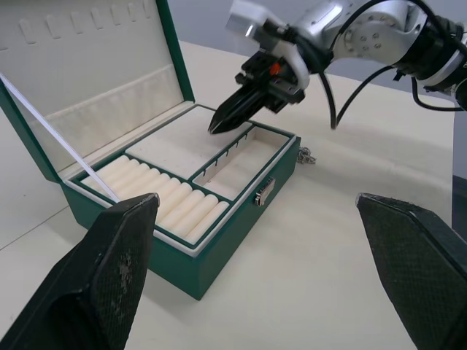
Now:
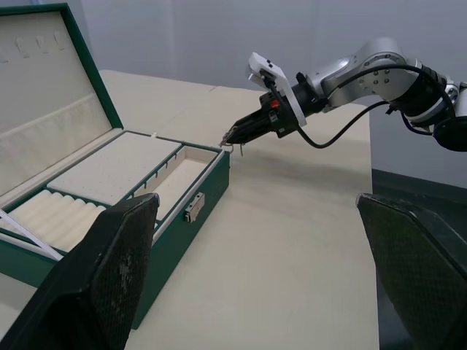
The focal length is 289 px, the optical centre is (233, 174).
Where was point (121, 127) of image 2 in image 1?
[193, 100]
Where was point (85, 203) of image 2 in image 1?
[160, 173]
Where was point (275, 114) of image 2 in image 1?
moved
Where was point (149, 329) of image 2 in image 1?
[212, 303]
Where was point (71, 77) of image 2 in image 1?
[154, 47]
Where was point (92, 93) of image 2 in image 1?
[170, 64]
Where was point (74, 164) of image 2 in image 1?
[149, 133]
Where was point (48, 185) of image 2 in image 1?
[126, 151]
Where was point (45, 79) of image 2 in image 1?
[131, 47]
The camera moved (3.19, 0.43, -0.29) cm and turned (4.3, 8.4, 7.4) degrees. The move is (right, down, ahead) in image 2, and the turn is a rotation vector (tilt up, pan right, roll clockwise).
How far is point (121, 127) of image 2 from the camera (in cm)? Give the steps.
Same point in image 1: (193, 100)
Lens distortion: small
Corrected for the turn = (193, 100) rotated by (-4.3, -8.4, -7.4) degrees = (142, 129)
Parallax in x = 142 - 121 = 21 px
Pixels from centre = 142 - 233 = -91 px
Depth = (focal length × move right - pixels from centre × move ahead) / parallax = (289 × 3.19 - (-91) × (-0.29)) / 21 = (921.91 - 26.39) / 21 = 895.52 / 21 = 42.6 cm
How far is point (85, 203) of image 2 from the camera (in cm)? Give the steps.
Same point in image 1: (160, 173)
Lens distortion: small
Corrected for the turn = (160, 173) rotated by (-4.3, -8.4, -7.4) degrees = (115, 208)
Parallax in x = 115 - 85 = 30 px
Pixels from centre = 115 - 233 = -118 px
Depth = (focal length × move right - pixels from centre × move ahead) / parallax = (289 × 3.19 - (-118) × (-0.29)) / 30 = (921.91 - 34.22) / 30 = 887.69 / 30 = 29.6 cm
